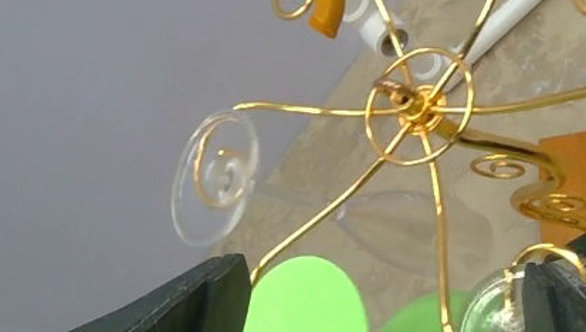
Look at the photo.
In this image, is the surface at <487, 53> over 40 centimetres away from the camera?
yes
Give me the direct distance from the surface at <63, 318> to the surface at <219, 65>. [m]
0.351 metres
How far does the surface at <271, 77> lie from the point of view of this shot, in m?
0.737 metres
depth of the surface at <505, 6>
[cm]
61.0 centimetres
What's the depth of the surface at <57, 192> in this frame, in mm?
695 millimetres
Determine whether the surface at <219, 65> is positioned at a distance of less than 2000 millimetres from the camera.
yes
